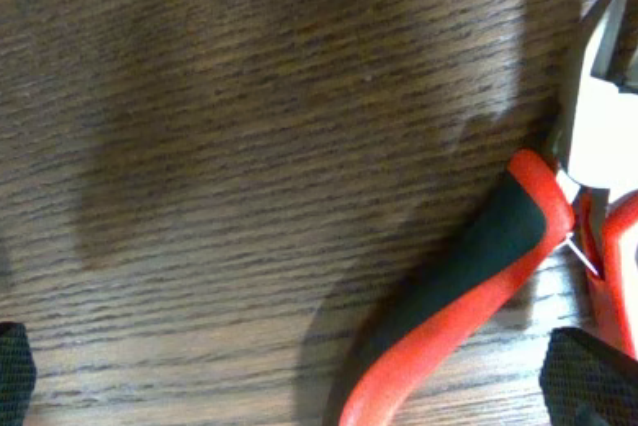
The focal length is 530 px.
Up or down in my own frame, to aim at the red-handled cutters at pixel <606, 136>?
Up.

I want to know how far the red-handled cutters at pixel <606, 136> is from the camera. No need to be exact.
8 centimetres.

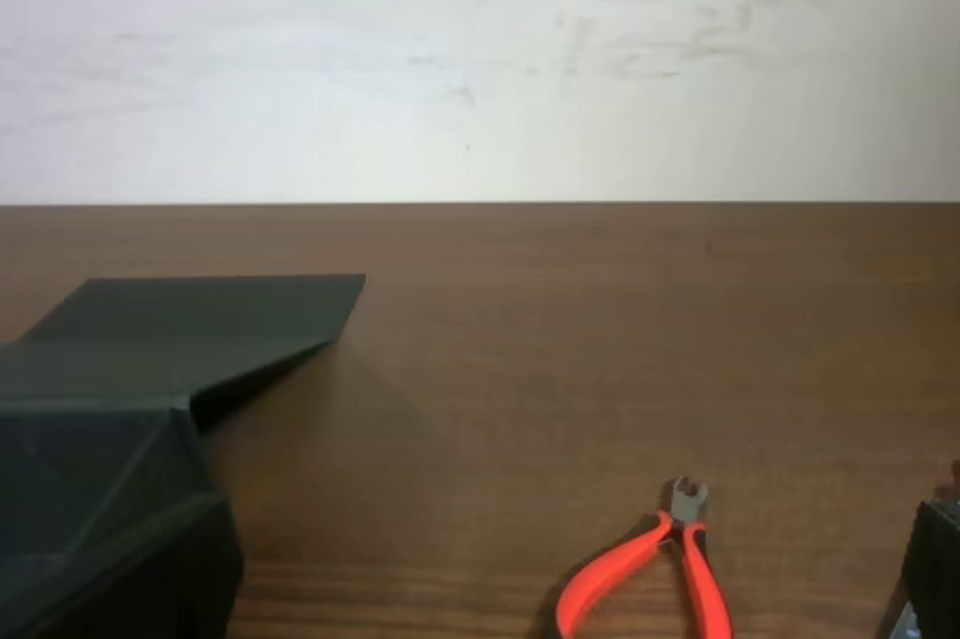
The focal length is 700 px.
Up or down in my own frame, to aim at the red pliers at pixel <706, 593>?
Down.

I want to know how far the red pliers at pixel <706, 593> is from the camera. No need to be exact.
27 centimetres.

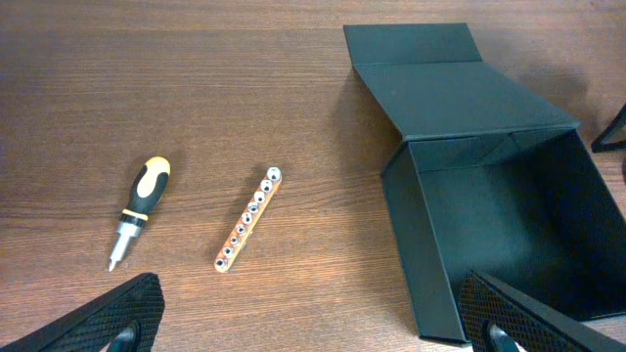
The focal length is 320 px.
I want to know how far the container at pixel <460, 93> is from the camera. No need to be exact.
38 centimetres.

